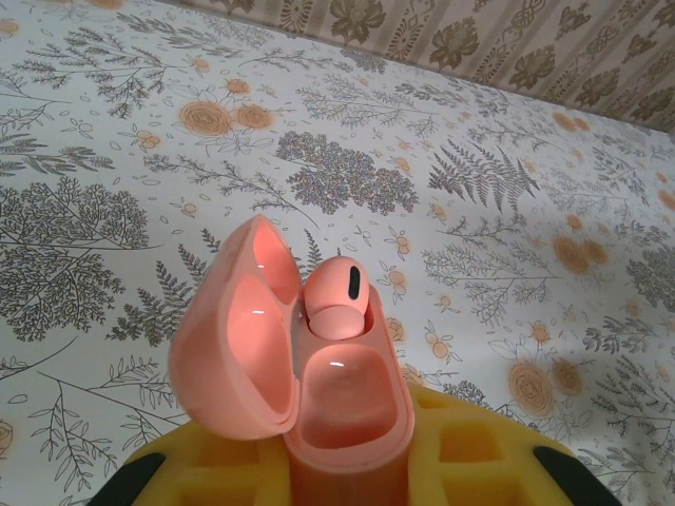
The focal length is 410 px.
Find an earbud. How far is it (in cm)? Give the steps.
Position in the image: (339, 287)
Edge pixels: (304, 298), (368, 298)
Apparent size = 368 - 304 = 64 px
True size ≈ 1.4 cm
Distance = focal length × true size / apparent size = 410 × 1.4 / 64 = 9.0 cm
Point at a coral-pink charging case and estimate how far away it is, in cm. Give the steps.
Position in the image: (282, 395)
Edge pixels: (193, 301), (413, 416)
Apparent size = √((413 - 193)² + (416 - 301)²) = 248 px
True size ≈ 4.0 cm
Distance = focal length × true size / apparent size = 410 × 4.0 / 248 = 6.6 cm
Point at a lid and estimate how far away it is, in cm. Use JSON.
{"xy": [233, 380], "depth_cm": 5.2}
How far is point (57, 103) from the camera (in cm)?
28.8
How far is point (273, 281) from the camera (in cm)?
8.8
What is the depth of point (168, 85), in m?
0.337
